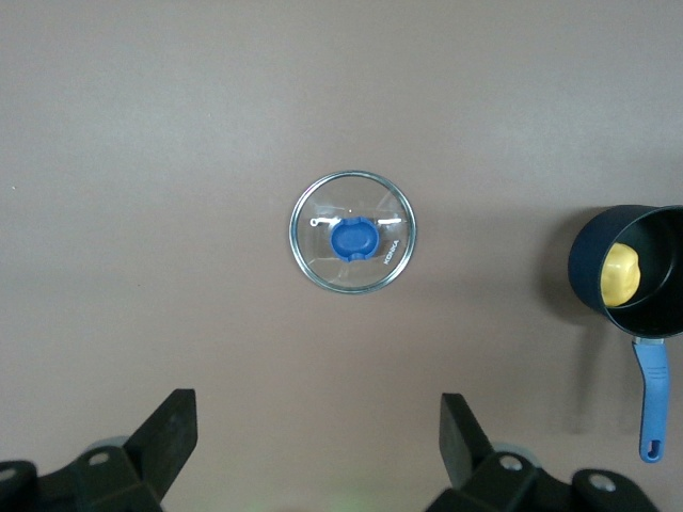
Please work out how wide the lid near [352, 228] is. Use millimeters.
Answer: The lid near [352, 228]: about 174 millimeters.
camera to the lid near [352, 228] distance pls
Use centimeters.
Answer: It's 52.3 centimeters away.
